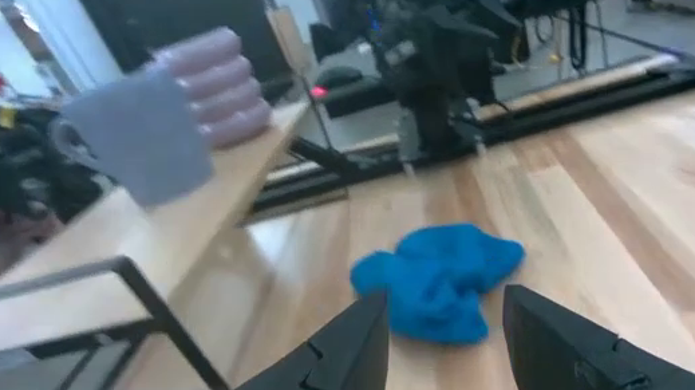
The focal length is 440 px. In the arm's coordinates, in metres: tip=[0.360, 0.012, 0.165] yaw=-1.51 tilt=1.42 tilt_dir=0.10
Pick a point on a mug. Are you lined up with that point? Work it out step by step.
Mug: at (125, 130)
Spot straight below the gripper: below the image
Offset right in the image ≈ -0.227 m
Offset up in the image ≈ 0.240 m
Image right, in the arm's axes = (cos(yaw), sin(yaw)) = (cos(-1.51), sin(-1.51)) = (0.061, -0.998)
Image up, in the arm's axes = (-sin(yaw), cos(yaw)) = (0.998, 0.061)
Move = offset right × image right + offset up × image up = -0.227 × (0.061, -0.998) + 0.240 × (0.998, 0.061) = (0.226, 0.241) m
Target = tip + move = (0.360, 0.012) + (0.226, 0.241) = (0.586, 0.253) m
Distance to move = √(0.226² + 0.241²) = 0.330 m
Lined up (within 0.02 m)? 0.330 ≥ 0.02, so no
